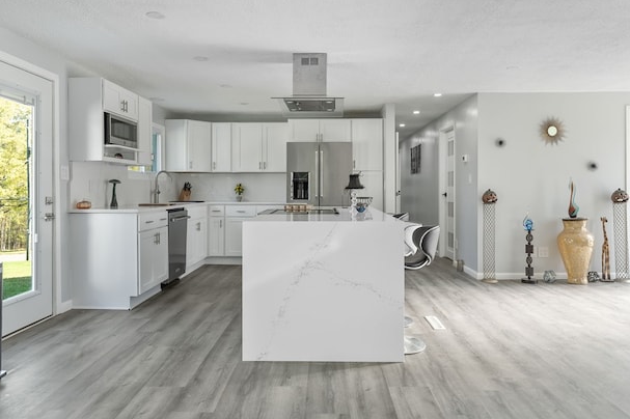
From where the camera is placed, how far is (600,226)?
6.02 m

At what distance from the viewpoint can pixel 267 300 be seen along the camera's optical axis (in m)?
3.09

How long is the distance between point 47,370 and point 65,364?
0.12 m

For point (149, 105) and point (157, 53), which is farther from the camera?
point (149, 105)

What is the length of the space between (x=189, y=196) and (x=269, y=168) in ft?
4.46

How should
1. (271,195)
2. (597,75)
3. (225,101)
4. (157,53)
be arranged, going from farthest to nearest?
(271,195) → (225,101) → (597,75) → (157,53)

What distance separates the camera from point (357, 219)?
10.6 feet

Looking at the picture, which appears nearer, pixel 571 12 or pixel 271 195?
pixel 571 12

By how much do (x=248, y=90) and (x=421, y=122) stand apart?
3978mm

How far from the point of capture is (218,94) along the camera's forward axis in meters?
6.13

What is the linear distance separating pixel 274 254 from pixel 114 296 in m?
2.20

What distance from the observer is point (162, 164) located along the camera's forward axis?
7.09m

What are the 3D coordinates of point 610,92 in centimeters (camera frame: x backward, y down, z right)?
(-597, -144, 365)

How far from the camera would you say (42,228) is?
406 cm

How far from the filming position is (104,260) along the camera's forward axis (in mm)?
4503

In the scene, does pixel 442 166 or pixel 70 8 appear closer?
pixel 70 8

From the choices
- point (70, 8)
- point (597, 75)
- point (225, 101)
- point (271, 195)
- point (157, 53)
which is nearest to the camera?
point (70, 8)

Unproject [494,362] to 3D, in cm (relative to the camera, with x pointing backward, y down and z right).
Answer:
(-305, 97, 113)

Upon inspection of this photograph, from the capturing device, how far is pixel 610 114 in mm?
5990

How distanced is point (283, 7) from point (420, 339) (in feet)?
8.20

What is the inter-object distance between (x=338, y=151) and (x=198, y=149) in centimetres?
214

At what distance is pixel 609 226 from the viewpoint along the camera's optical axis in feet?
19.7

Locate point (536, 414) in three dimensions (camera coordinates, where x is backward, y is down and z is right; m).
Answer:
(-2.32, 0.98, 1.06)
